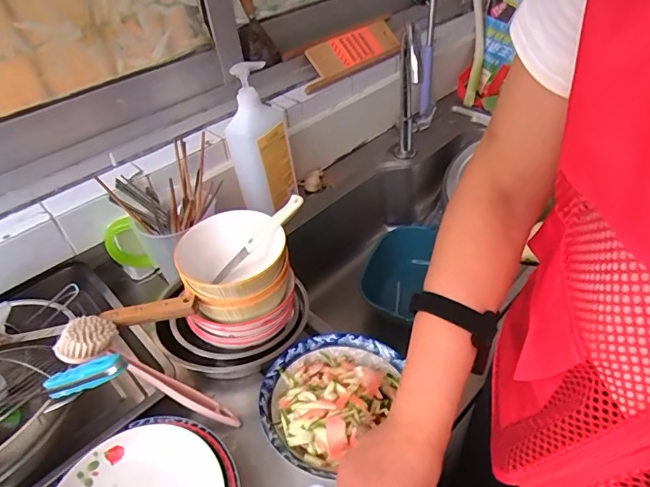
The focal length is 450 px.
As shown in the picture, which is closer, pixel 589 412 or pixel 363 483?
pixel 589 412

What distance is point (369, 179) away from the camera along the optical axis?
101.6cm

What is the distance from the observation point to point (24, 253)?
2.164 ft

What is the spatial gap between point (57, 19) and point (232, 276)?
41.8 centimetres

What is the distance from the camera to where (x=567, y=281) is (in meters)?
0.353

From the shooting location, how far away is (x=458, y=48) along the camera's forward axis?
3.962 ft

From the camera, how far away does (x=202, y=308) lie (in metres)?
0.597

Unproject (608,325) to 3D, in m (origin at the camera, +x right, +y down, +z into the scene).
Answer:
(0.184, 0.053, 0.295)

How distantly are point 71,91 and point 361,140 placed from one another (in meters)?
0.609

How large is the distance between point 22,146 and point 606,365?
2.484ft

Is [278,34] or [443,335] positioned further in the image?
[278,34]

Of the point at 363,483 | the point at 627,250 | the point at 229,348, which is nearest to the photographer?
the point at 627,250

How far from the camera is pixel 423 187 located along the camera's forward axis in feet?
3.674

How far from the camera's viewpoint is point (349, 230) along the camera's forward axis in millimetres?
1036

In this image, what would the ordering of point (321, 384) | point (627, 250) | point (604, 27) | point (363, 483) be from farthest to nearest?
point (321, 384), point (363, 483), point (627, 250), point (604, 27)

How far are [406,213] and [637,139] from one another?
0.882 metres

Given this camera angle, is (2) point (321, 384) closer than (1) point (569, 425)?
No

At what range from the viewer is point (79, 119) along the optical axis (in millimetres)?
702

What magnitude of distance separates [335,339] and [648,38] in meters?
0.497

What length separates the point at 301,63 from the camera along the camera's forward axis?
97.4 centimetres

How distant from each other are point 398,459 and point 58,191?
0.635m

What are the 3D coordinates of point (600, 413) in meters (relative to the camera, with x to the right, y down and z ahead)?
(0.198, 0.122, 0.326)

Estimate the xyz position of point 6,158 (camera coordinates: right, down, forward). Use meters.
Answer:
(-0.459, -0.122, 0.654)
